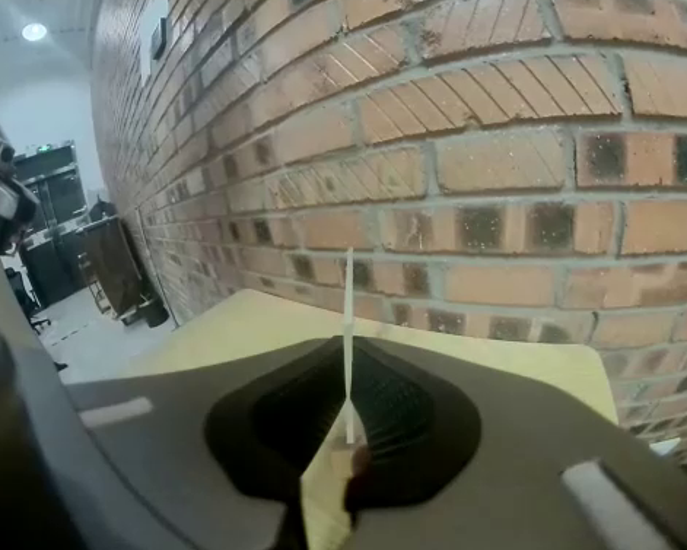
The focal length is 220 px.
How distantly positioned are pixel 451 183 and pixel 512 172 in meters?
0.05

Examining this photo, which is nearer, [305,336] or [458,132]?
[458,132]

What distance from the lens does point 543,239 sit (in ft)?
0.50

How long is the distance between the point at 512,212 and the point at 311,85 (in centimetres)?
24.5

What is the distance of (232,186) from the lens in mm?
350

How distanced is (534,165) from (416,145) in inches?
4.11

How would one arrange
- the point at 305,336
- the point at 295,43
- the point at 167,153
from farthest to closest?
the point at 167,153 → the point at 305,336 → the point at 295,43

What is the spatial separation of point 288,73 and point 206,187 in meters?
0.32

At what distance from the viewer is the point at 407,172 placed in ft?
0.62

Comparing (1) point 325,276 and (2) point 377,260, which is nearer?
(2) point 377,260

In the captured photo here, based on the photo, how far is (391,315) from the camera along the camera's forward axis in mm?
297

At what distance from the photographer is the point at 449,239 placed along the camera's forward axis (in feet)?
0.66

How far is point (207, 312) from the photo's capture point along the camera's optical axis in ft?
1.41

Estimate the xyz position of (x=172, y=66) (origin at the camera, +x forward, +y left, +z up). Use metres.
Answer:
(0.292, 0.410, 0.455)

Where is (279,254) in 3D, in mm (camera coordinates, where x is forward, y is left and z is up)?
(366, 109, 33)

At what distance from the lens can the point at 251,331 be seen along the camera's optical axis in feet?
1.18

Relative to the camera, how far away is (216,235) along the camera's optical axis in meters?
0.48
